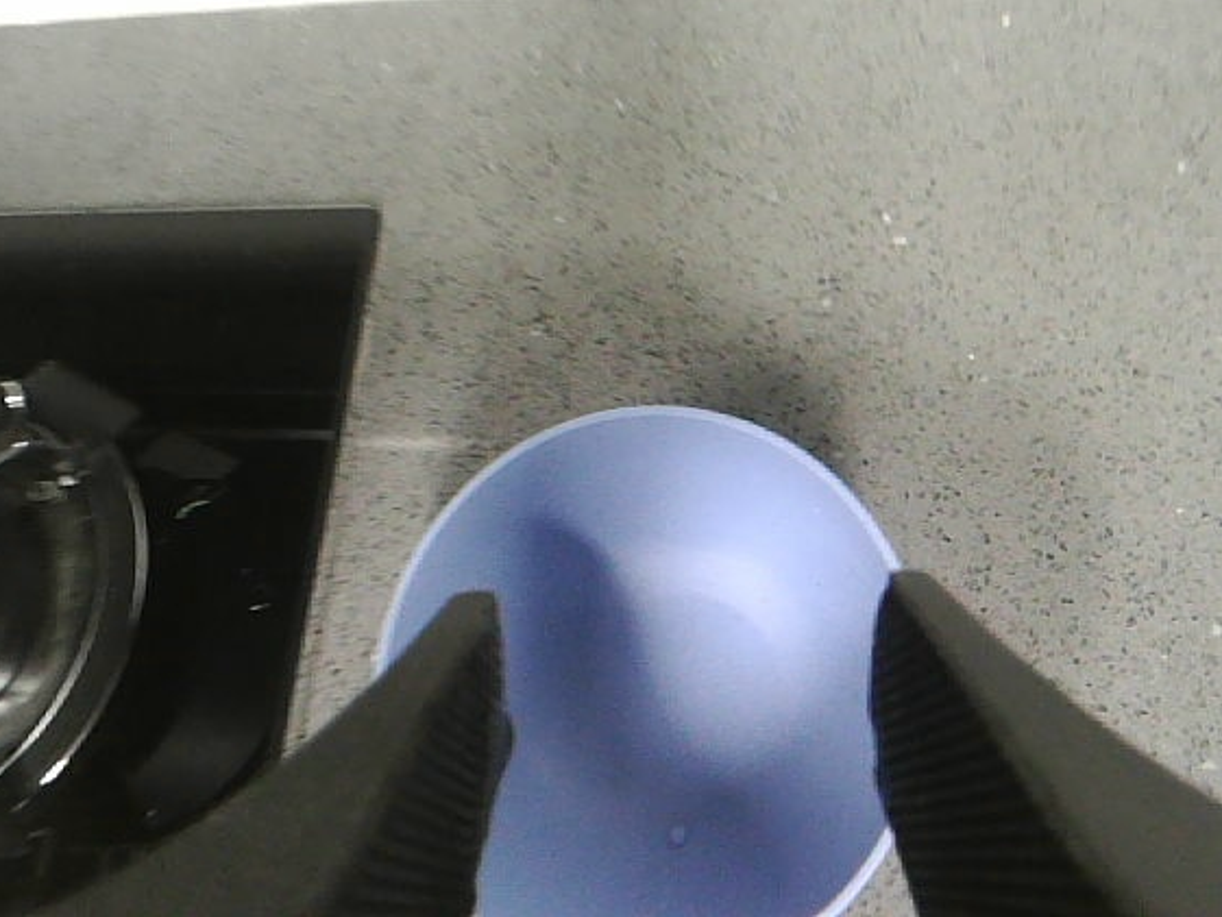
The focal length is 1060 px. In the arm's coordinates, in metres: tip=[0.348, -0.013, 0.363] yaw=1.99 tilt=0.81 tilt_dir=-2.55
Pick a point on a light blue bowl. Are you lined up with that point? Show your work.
Light blue bowl: pixel (687, 578)
Going straight down, the gripper lands at: (828, 784)
Error right in the image ≈ -0.042 m
Error up in the image ≈ 0.066 m
Image right, in the arm's axes = (cos(yaw), sin(yaw)) = (cos(1.99), sin(1.99)) = (-0.407, 0.913)
Image up, in the arm's axes = (-sin(yaw), cos(yaw)) = (-0.913, -0.407)
Move = error right × image right + error up × image up = -0.042 × (-0.407, 0.913) + 0.066 × (-0.913, -0.407) = (-0.043, -0.065) m
New position = tip + move = (0.348, -0.013) + (-0.043, -0.065) = (0.305, -0.078) m
Length of the move = √((-0.043)² + (-0.065)²) = 0.078 m
Lined up (within 0.02 m)? 0.078 ≥ 0.02, so no
